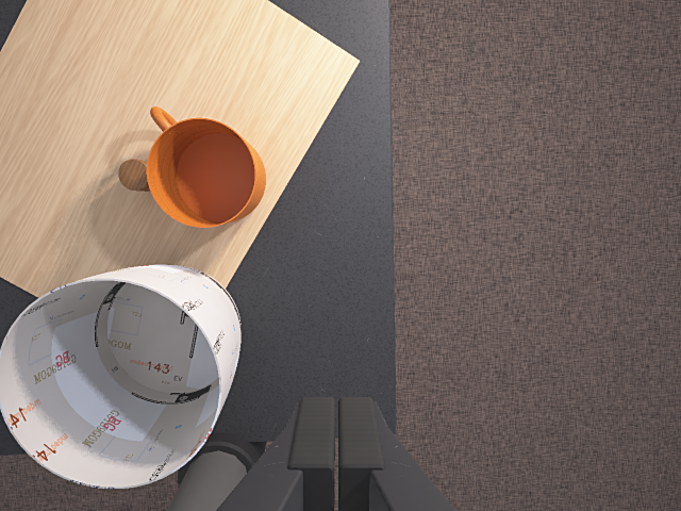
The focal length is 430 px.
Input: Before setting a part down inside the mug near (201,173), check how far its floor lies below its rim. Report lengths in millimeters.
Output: 75
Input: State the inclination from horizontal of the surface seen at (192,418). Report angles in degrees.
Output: 85
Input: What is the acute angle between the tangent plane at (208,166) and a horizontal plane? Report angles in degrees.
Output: 0
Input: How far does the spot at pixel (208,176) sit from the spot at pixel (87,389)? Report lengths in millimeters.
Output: 245
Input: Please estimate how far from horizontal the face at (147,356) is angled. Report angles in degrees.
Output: 0
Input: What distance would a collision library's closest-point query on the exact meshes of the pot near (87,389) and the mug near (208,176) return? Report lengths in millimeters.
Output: 45
